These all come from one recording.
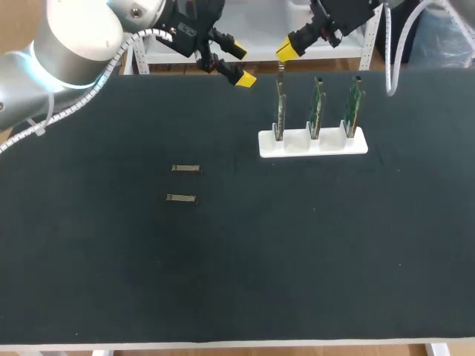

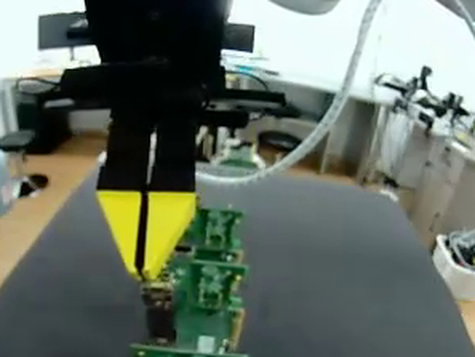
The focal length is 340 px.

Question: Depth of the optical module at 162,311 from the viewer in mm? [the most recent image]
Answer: 157 millimetres.

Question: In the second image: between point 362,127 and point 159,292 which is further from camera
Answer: Point 362,127.

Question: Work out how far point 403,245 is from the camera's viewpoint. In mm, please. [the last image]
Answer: 585 millimetres.

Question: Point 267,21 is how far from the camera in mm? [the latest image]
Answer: 2705 millimetres.

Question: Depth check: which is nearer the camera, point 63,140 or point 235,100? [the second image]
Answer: Point 235,100.

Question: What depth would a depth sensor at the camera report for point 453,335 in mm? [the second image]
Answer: 392 millimetres.

